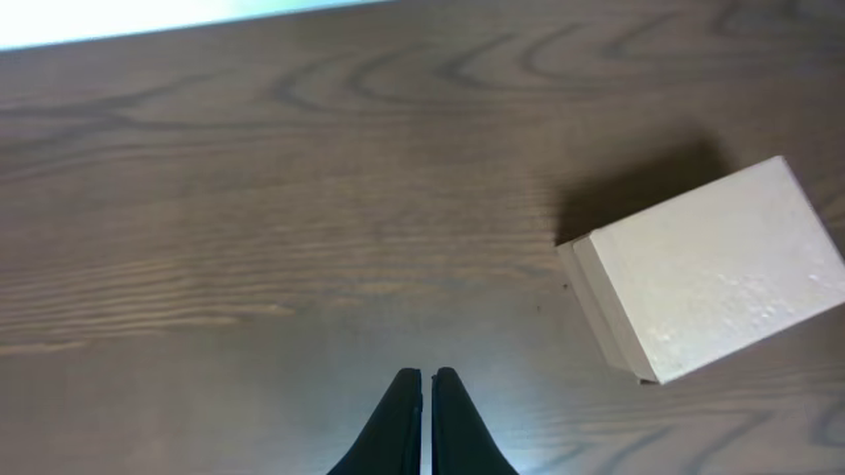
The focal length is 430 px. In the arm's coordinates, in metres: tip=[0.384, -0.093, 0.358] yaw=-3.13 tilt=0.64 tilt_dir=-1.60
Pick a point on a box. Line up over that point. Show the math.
Box: pixel (714, 269)
Going straight down, the gripper lands at: (414, 332)
Gap right in the image: about 0.260 m
Gap up in the image: about 0.058 m
Image right, in the arm's axes = (cos(yaw), sin(yaw)) = (cos(-3.13), sin(-3.13)) = (-1.000, -0.012)
Image up, in the arm's axes = (-sin(yaw), cos(yaw)) = (0.012, -1.000)
Move = gap right * image right + gap up * image up = 0.260 * (-1.000, -0.012) + 0.058 * (0.012, -1.000) = (-0.259, -0.061) m
Target = tip + move = (0.384, -0.093) + (-0.259, -0.061) = (0.125, -0.154) m
Length of the move = sqrt((-0.259)^2 + (-0.061)^2) = 0.266 m
Lined up already (within 0.02 m)? 0.266 >= 0.02, so no
